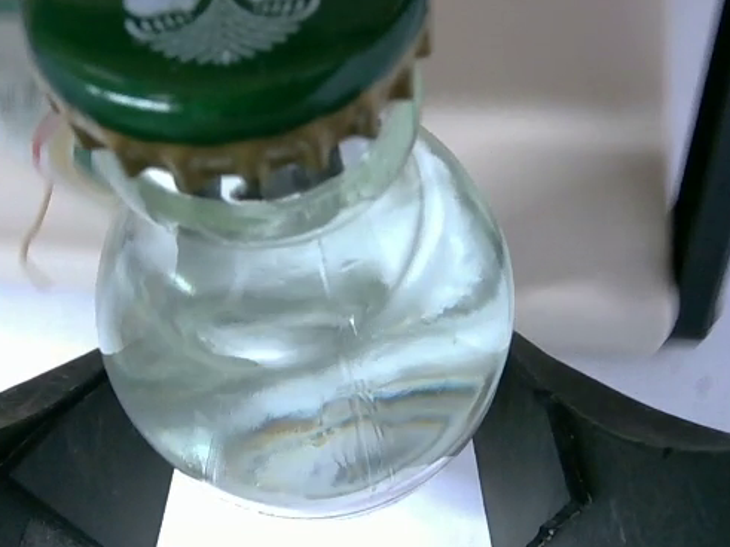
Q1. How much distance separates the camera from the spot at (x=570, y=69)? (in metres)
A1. I'd say 0.198 metres.

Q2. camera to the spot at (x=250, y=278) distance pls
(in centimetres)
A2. Around 8.0 centimetres.

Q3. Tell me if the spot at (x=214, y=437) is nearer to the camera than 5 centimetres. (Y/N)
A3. N

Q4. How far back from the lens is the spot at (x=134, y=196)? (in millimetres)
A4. Estimated at 67 millimetres.

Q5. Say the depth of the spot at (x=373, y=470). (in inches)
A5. About 3.6 inches from the camera.

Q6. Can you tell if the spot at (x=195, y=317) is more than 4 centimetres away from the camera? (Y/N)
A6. Y

